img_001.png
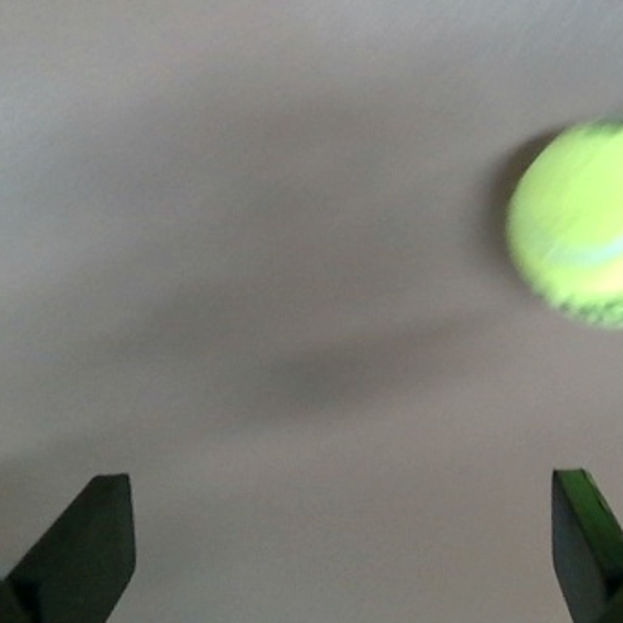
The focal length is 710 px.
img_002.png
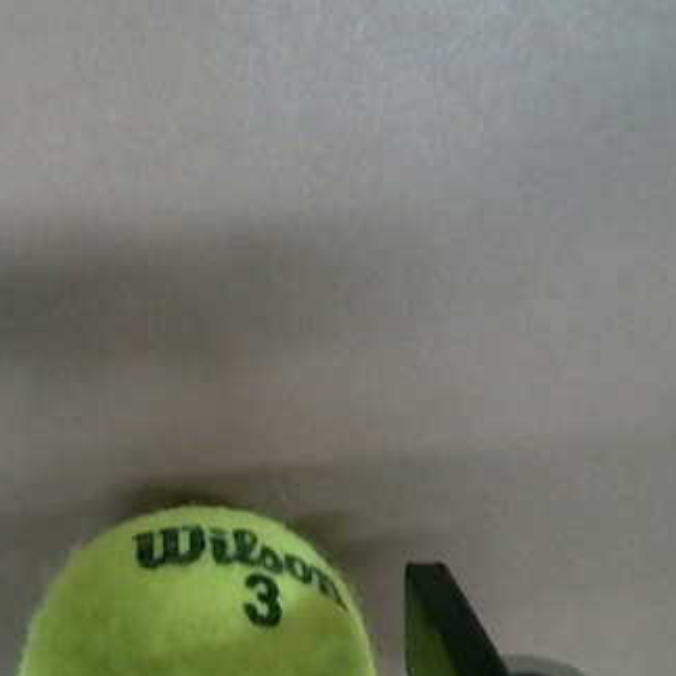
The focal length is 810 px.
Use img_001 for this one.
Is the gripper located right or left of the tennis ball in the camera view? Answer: Left
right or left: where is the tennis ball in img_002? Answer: Left
